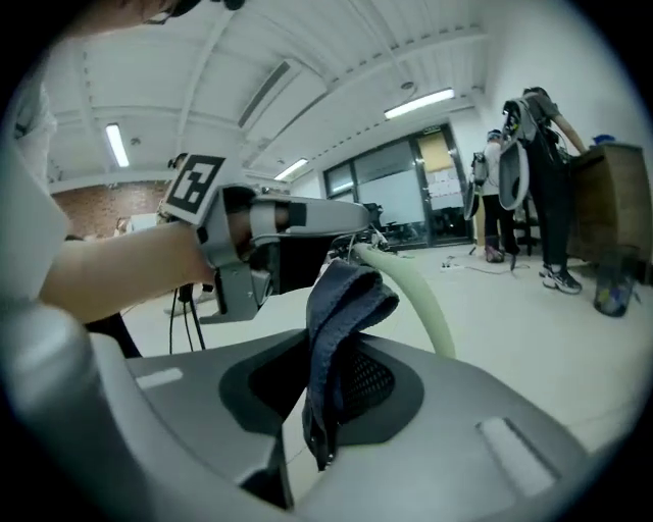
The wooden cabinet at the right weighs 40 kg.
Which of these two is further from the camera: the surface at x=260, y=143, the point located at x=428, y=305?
surface at x=260, y=143
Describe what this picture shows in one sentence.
A wide-angle gripper camera view of a dark cloth held between grey jaws, with a bare arm at the left and people standing in a bright white room behind.
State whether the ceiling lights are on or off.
The ceiling lights are on.
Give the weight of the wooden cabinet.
40 kg
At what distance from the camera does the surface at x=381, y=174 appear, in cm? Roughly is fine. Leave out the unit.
332
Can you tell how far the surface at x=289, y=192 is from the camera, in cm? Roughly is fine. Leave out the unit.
491
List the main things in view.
Dark cloth, grey gripper, arm, black-and-white marker, people, wooden cabinet, waste bin, glass doors, ceiling lights
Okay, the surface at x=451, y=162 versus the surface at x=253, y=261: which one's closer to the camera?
surface at x=253, y=261
